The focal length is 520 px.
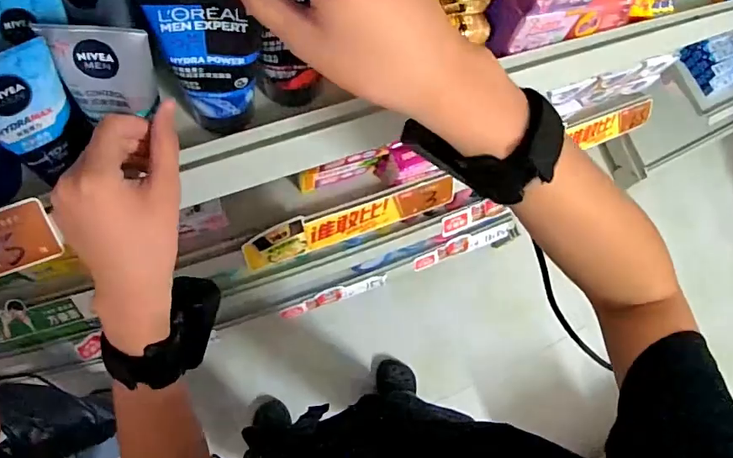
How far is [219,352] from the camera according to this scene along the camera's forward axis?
1322 millimetres

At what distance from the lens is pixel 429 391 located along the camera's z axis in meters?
1.55

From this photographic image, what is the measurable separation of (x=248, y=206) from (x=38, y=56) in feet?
1.40

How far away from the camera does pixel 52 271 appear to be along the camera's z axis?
1.889 feet

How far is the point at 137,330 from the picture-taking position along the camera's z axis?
0.969 ft

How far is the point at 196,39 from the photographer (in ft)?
0.93

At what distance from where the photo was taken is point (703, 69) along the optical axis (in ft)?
4.25

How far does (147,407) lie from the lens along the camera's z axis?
1.110ft

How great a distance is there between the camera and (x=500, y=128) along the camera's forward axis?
9.45 inches

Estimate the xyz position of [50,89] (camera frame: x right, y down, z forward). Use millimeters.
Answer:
(-193, -75, 262)

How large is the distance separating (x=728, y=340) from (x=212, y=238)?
1.70 m

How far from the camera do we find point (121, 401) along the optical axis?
0.33 m

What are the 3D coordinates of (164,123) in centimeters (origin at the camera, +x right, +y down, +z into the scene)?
(-12.3, -6.0, 29.3)

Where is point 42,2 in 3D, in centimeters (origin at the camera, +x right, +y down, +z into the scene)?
(-20.0, -12.6, 24.6)
